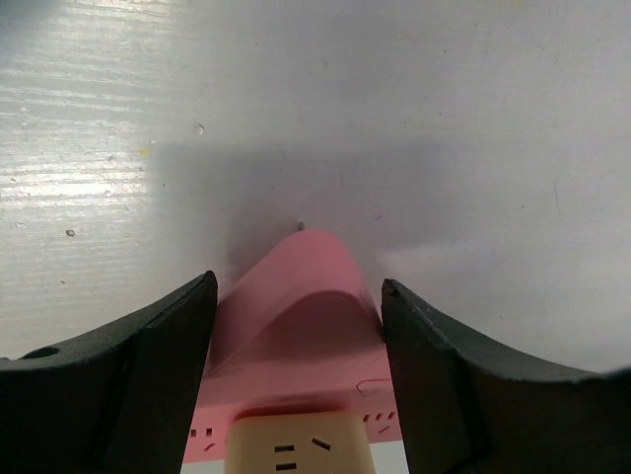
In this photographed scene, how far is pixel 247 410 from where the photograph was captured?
0.153 metres

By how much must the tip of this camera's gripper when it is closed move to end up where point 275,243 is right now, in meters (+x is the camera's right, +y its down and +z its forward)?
(-0.011, -0.016, 0.016)

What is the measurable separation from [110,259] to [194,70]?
81 millimetres

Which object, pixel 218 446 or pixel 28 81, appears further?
pixel 218 446

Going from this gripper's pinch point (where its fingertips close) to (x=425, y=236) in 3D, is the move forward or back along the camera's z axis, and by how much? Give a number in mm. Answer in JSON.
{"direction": "forward", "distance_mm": 30}

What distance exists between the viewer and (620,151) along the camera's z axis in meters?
0.179

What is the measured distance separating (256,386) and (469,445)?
94 mm

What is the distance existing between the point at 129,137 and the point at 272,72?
0.180ft

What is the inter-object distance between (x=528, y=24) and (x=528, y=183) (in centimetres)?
6.7

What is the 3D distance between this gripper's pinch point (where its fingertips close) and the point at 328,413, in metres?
0.056

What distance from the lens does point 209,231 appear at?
157 millimetres

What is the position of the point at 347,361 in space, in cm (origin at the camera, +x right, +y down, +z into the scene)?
(1.3, 4.6, 14.5)

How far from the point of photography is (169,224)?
0.152 m

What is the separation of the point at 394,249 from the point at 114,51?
0.436 feet

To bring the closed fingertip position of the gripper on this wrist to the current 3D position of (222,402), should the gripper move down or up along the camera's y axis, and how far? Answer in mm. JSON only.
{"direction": "down", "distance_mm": 45}

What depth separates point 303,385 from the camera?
149 mm

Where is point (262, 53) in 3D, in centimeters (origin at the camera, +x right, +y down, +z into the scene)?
(-1.7, -6.3, 13.0)

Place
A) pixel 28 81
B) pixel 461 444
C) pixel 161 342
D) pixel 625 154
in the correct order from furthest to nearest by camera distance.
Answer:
pixel 625 154 > pixel 28 81 > pixel 161 342 > pixel 461 444

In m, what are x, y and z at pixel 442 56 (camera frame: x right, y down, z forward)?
(0.048, -0.068, 0.143)

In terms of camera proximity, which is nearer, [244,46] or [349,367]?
[244,46]

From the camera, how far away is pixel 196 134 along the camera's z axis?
0.138 meters

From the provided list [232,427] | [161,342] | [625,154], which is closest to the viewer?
[161,342]

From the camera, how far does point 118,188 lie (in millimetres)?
141

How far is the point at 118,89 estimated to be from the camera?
0.126 meters

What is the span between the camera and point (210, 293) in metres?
0.141

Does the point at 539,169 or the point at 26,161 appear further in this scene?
the point at 539,169

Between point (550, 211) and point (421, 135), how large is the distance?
0.084m
